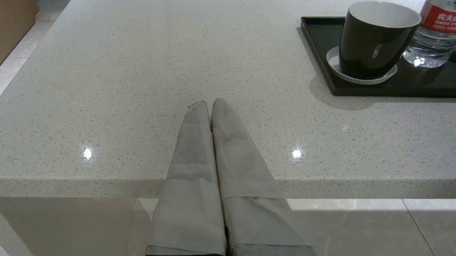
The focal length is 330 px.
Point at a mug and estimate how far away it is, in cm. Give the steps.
Pixel: (381, 24)
Endpoints: (367, 78), (387, 2)
Apparent size = sqrt((387 - 367)^2 + (78 - 2)^2) = 79 px
Actual size: about 11.4 cm
Distance = focal length * actual size / apparent size = 330 * 11.4 / 79 = 47.6 cm
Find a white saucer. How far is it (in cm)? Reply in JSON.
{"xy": [338, 70], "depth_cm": 50.3}
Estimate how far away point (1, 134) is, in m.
0.43
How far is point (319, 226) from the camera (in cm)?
117.5
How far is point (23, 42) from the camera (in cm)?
238.2
